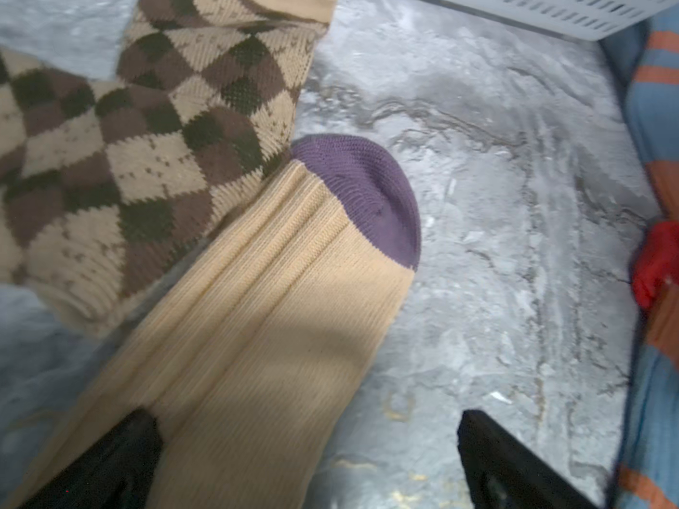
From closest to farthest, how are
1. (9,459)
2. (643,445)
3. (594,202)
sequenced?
1. (9,459)
2. (643,445)
3. (594,202)

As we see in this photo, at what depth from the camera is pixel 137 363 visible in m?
0.091

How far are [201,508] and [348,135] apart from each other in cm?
14.3

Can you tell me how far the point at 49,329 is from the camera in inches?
3.52

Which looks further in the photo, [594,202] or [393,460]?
[594,202]

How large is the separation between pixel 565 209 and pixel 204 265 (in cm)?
20.6

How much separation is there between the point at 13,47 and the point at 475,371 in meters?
0.215

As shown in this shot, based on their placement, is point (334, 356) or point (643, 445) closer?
point (334, 356)

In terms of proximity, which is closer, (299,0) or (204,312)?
(204,312)

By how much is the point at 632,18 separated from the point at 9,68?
347mm

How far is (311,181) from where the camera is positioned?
12.6cm

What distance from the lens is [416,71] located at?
183 millimetres

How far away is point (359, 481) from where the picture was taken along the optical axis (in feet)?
0.384

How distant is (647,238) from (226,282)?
268 millimetres

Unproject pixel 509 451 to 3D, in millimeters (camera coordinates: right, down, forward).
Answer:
(39, 43, 80)

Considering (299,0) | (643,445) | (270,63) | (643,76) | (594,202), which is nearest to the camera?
(270,63)

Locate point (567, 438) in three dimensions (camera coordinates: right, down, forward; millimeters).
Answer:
(105, 80, 162)

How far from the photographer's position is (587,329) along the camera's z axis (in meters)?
0.186

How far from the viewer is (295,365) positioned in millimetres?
110

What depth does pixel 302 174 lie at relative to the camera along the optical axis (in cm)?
12.7

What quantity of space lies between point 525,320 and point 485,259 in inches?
1.33

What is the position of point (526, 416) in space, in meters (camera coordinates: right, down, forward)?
(0.083, 0.068, 0.155)

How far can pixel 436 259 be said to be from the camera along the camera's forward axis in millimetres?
156
